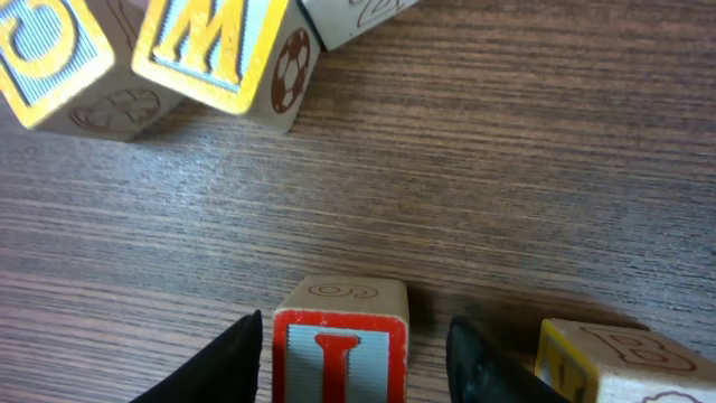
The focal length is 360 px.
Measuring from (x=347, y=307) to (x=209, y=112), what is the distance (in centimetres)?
7.5

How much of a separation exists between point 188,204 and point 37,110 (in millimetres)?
44

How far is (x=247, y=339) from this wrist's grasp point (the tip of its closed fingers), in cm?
2.7

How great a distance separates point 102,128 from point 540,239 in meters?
0.130

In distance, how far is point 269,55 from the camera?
3.04 inches

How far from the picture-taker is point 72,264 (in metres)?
0.122

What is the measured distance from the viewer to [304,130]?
111 mm

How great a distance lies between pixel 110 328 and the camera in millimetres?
121

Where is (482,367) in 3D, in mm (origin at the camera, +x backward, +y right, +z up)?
(-70, 25, -33)

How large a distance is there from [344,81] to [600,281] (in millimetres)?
95

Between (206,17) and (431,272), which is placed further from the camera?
(431,272)

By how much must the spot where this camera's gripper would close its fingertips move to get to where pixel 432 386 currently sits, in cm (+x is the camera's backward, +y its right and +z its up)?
(-1.5, 2.4, -2.2)

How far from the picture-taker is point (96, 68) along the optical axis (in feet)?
0.276

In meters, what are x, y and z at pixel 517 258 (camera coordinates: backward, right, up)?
(-0.105, 0.047, -0.017)

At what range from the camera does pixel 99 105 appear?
0.308 ft

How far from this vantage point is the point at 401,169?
108 mm

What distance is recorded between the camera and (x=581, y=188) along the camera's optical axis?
103mm

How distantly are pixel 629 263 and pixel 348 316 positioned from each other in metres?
0.083

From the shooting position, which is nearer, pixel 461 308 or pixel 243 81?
pixel 243 81

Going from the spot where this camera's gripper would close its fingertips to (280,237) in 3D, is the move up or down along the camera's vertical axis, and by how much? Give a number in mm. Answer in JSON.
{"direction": "up", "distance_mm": 23}

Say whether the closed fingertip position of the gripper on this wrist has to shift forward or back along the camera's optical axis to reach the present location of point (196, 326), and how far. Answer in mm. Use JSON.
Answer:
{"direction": "forward", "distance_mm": 23}

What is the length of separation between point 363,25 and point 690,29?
0.291 ft

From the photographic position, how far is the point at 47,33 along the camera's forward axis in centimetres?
8.5

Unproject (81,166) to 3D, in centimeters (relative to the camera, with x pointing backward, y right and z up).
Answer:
(-12.0, -9.1, 1.1)
